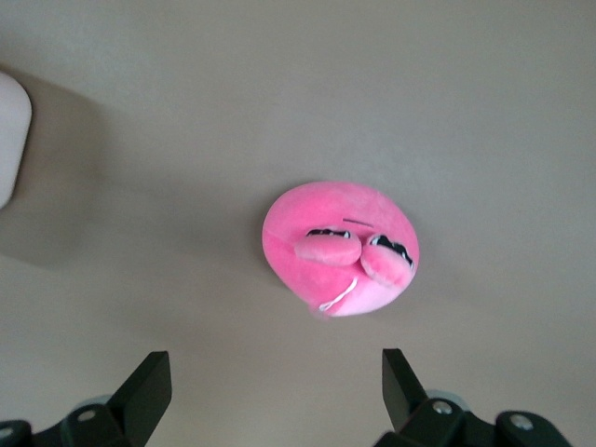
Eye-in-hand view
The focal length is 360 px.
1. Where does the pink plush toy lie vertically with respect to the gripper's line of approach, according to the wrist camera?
up 0.022 m
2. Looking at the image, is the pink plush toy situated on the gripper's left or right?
right
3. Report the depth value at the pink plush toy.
0.330 m
